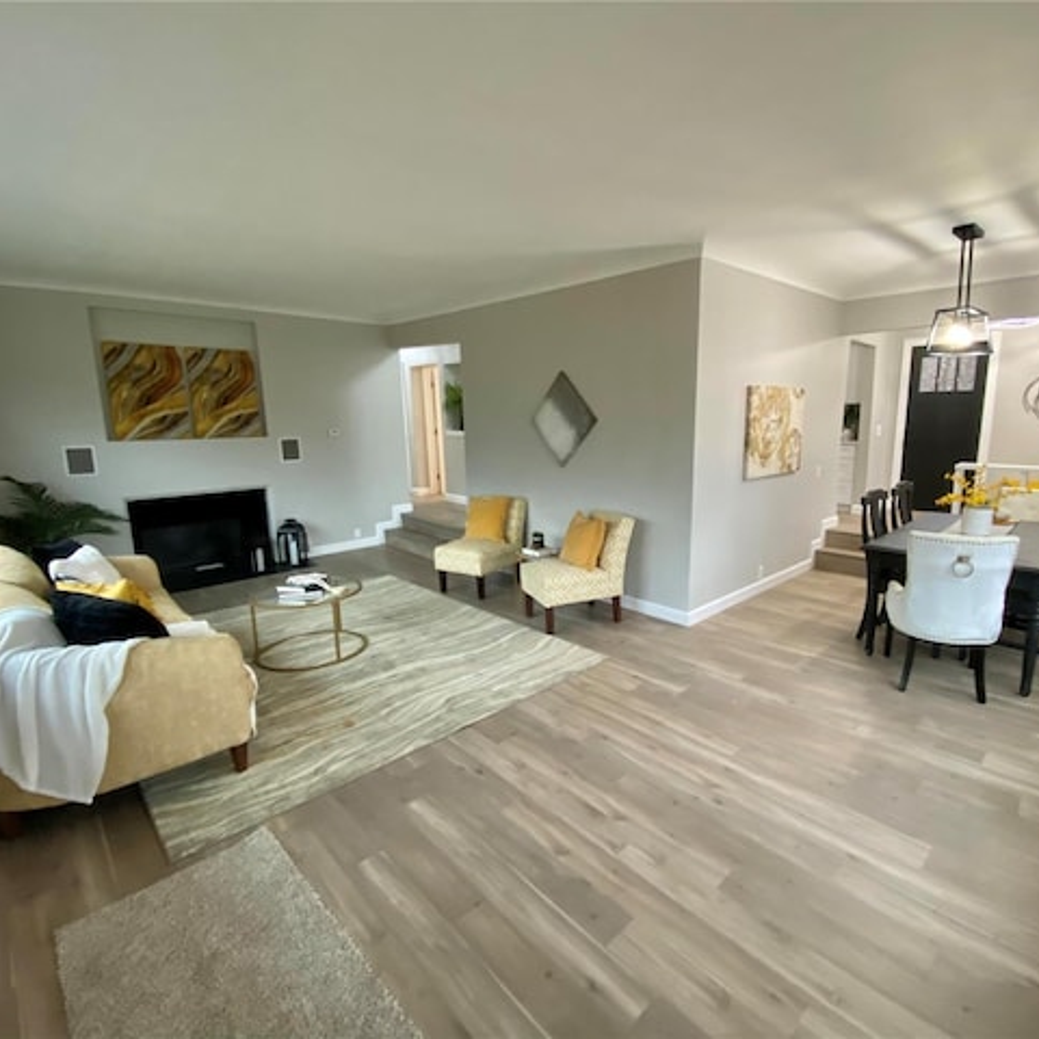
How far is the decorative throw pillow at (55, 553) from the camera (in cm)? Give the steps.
Edge pixels: (42, 571), (78, 541)
Physical size ≈ 34.3 cm
Size in the image = √((78 - 42)² + (571 - 541)²) = 47 px
Focal length ≈ 570 px
Distance = focal length · physical size / size in the image = 570 · 34.3 / 47 = 416.0 cm
